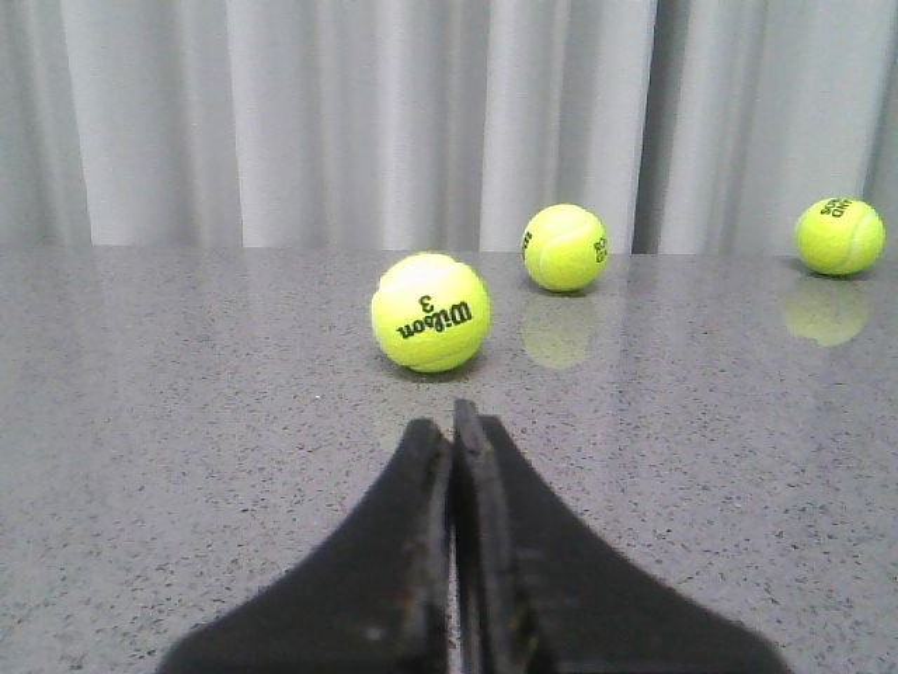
How far should the jaws open to grab the tennis ball at pixel x=431, y=313? In m, please.
0.066

Estimate how far from the lens the tennis ball at pixel x=431, y=313 is. In m, please.
0.366

